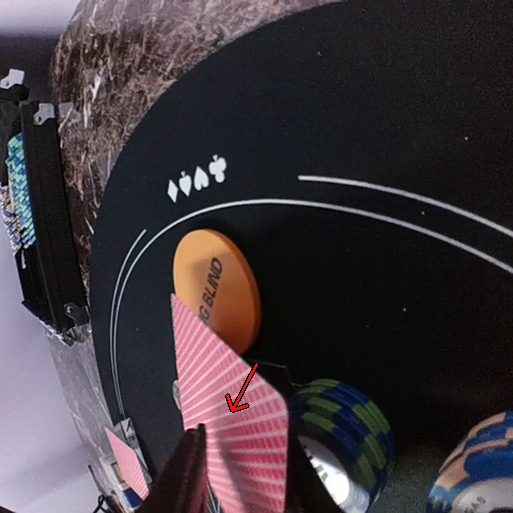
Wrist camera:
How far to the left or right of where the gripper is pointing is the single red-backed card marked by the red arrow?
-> left by 0.2 centimeters
